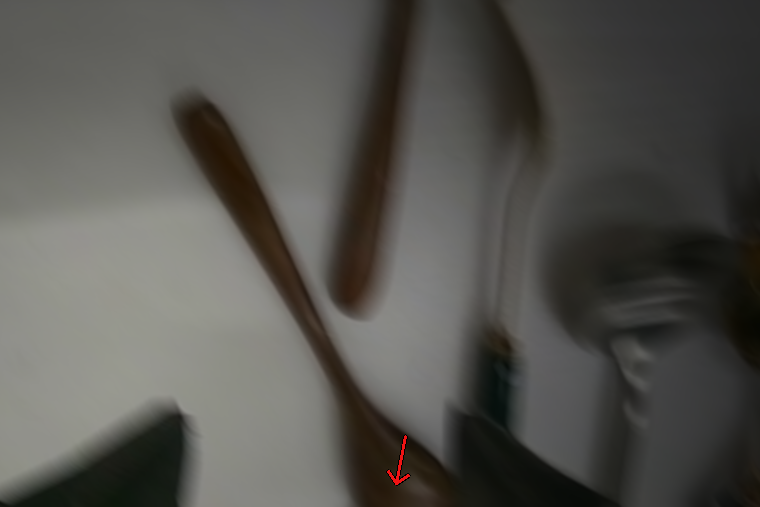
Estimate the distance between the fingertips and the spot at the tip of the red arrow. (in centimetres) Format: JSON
{"value_cm": 9.2}
